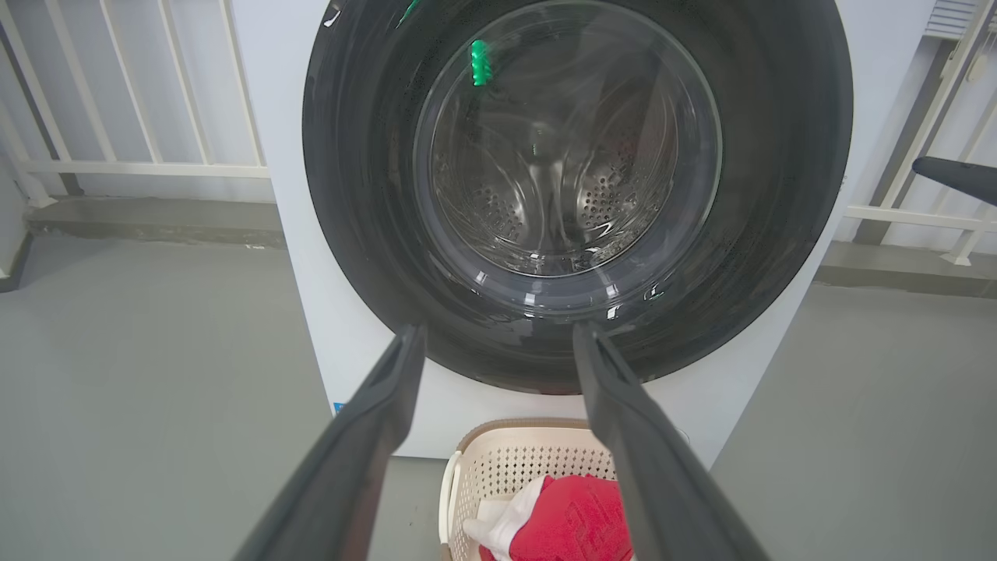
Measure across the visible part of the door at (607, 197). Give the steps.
True span: about 49.5 cm
Edge pixels: (311, 197), (836, 197)
Span in pixels = 836 - 311 = 525 px
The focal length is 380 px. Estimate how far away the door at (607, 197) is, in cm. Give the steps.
Distance from the camera = focal length * true span / span in pixels = 380 * 49.5 / 525 = 35.8 cm
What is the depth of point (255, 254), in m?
1.337
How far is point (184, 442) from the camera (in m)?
0.670
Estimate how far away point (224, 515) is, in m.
0.563
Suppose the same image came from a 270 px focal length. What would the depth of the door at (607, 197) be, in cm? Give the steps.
Distance from the camera = focal length * true span / span in pixels = 270 * 49.5 / 525 = 25.5 cm
